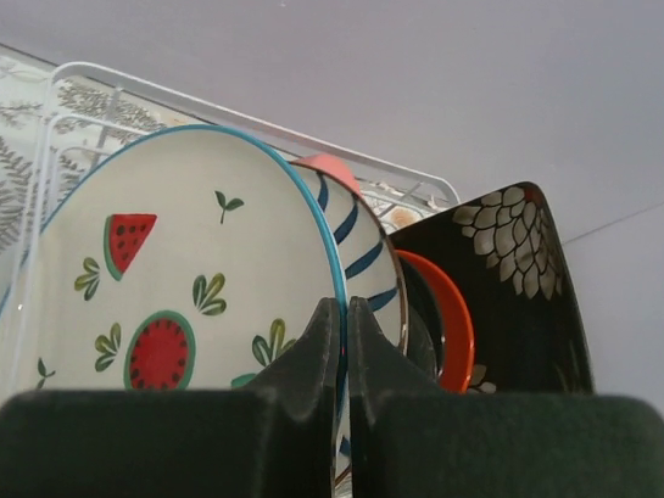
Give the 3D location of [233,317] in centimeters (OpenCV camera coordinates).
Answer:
(-3.8, 2.6, 18.4)

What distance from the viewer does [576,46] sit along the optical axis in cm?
37.6

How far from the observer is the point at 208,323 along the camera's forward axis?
191 millimetres

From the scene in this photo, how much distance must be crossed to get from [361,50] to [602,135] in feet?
0.901

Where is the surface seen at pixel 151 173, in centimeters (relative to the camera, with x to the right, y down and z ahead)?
(-7.8, -3.3, 20.9)

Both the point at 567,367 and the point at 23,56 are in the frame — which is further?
the point at 23,56

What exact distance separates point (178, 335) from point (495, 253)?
0.227 meters

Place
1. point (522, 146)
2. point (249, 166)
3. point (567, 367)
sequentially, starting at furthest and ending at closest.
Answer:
point (522, 146), point (567, 367), point (249, 166)

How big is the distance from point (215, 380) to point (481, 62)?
0.342 metres

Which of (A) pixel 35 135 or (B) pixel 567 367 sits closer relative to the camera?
(B) pixel 567 367

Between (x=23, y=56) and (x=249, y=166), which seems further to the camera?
(x=23, y=56)

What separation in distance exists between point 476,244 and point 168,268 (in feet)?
0.736

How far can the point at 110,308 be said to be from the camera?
0.711 feet

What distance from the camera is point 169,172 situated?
0.204 meters

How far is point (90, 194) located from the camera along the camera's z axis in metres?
0.227

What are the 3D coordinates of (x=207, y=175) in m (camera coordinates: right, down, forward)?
(-0.050, -0.029, 0.193)

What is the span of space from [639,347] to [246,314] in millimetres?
584

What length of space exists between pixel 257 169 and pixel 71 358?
0.416ft

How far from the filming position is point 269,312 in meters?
0.173

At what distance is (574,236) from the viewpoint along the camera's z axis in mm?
686

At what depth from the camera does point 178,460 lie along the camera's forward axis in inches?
1.26

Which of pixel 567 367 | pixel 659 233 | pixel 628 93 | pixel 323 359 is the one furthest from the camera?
pixel 659 233

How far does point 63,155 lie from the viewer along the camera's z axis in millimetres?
349
